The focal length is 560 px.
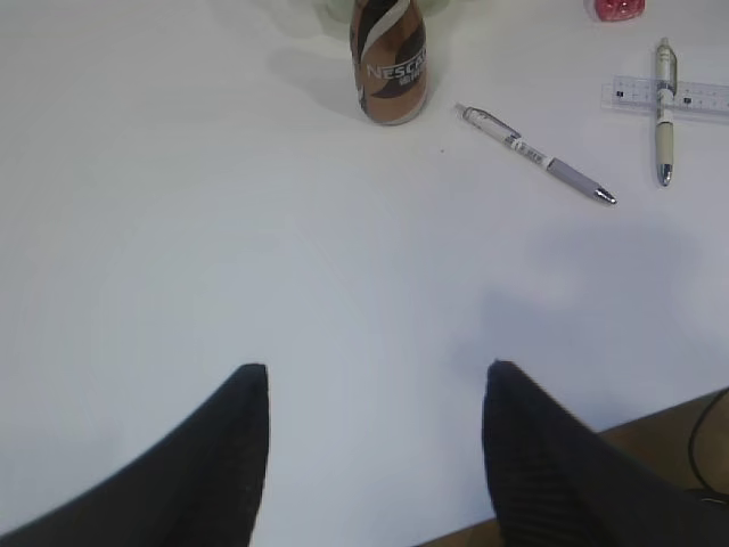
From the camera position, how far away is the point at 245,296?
415 millimetres

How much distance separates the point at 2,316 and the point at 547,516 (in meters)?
0.460

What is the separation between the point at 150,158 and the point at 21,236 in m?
0.120

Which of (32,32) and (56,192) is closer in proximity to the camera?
(56,192)

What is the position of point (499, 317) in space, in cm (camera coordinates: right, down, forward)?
(9.3, 4.3, 38.7)

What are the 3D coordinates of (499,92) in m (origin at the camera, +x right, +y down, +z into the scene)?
(0.113, -0.137, 0.474)

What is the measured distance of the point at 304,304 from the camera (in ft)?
1.334

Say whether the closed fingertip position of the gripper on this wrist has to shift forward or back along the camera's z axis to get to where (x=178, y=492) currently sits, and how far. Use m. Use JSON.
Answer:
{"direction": "back", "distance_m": 0.048}

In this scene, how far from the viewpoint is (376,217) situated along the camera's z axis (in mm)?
433

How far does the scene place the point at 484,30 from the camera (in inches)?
19.99

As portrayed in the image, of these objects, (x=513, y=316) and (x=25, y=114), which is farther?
(x=25, y=114)

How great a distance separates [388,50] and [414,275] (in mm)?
161

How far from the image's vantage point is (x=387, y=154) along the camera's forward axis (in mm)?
458

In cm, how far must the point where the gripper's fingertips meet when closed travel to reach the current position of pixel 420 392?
25.8

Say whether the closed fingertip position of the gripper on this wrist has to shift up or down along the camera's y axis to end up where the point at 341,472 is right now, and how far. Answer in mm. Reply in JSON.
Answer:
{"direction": "down", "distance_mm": 105}

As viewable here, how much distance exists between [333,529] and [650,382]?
0.715ft

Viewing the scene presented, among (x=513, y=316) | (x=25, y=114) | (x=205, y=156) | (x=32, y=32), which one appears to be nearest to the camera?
(x=513, y=316)

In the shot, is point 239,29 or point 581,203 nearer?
point 581,203

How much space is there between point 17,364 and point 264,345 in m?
0.183

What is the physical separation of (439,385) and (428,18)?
0.341 metres

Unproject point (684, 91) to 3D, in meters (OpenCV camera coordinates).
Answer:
(0.252, -0.129, 0.446)

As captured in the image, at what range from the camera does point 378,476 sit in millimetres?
350

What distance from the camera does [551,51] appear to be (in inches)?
19.21

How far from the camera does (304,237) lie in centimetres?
43.2

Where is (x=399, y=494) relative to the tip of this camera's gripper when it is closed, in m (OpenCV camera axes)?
(0.019, 0.114, 0.224)

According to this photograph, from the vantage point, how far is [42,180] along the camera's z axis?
19.09 inches

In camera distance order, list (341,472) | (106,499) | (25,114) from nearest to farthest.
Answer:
(106,499)
(341,472)
(25,114)
